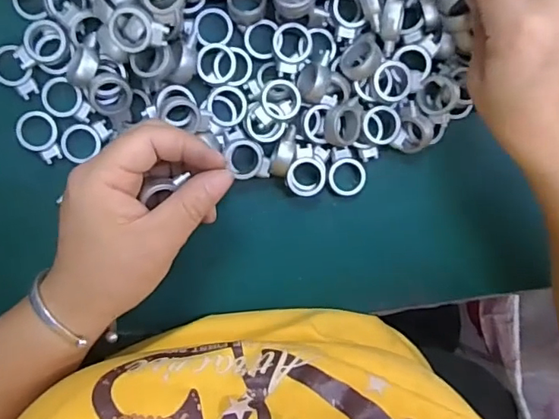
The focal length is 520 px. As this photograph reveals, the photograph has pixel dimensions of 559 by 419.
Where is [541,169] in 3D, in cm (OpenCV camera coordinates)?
(13.9, -2.1, 28.4)

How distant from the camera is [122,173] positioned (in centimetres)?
24.5

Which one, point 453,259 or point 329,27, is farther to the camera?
point 453,259

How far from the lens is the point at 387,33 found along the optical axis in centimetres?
33.0

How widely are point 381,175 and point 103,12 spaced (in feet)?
0.691

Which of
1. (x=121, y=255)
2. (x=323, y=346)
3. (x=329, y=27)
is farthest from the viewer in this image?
(x=329, y=27)

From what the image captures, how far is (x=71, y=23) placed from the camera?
308mm

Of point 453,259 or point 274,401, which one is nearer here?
point 274,401

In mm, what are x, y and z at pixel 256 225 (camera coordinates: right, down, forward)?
(-16, 11, 362)

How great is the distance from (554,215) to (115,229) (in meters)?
0.235

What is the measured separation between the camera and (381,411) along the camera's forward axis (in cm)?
24.6

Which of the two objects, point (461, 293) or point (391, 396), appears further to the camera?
point (461, 293)

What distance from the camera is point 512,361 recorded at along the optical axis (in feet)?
1.578

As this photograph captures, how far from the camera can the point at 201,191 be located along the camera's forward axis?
0.264 m

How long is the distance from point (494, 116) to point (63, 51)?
0.256 meters

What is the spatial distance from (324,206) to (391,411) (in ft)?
0.516

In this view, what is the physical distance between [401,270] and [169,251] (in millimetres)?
190

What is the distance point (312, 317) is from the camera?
355 mm

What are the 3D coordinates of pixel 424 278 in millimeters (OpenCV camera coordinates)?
(104, 50, 382)

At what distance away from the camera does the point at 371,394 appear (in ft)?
0.818

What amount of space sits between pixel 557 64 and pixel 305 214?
173 millimetres

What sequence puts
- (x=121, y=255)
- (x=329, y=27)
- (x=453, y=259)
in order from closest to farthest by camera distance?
1. (x=121, y=255)
2. (x=329, y=27)
3. (x=453, y=259)

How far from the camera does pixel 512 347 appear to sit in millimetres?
481
